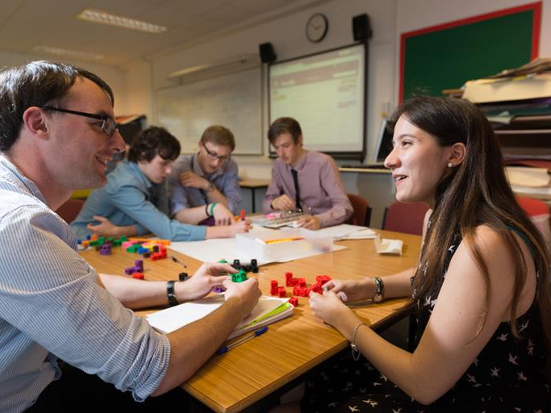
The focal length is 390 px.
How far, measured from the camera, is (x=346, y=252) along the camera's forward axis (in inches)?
71.8

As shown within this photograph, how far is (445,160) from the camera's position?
3.54ft

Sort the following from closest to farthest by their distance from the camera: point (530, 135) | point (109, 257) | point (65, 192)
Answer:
point (65, 192)
point (109, 257)
point (530, 135)

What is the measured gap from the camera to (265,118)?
211 inches

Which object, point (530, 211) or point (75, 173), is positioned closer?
point (75, 173)

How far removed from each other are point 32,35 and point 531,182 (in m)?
6.63

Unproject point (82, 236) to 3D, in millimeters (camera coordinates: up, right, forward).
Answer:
(-165, -1048, 2092)

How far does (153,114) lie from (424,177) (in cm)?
713

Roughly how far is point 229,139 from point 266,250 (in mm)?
1251

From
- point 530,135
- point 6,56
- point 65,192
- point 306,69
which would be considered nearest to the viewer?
point 65,192

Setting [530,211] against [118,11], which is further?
[118,11]

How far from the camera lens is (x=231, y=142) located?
8.88 feet

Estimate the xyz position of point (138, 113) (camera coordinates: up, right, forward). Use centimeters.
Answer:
(189, -278, 781)

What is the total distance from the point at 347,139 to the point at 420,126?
3370 mm

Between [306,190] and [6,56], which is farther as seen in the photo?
[6,56]

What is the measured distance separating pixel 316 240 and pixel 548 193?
1535mm

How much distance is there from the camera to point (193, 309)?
111cm

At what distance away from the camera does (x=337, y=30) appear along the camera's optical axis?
4.37 metres

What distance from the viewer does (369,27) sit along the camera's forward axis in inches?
160

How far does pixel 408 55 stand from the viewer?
3.82 metres

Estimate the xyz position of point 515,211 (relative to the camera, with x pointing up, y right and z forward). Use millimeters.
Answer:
(-13, 609, 980)

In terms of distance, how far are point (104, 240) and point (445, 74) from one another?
3.28 meters

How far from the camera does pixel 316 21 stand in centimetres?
452
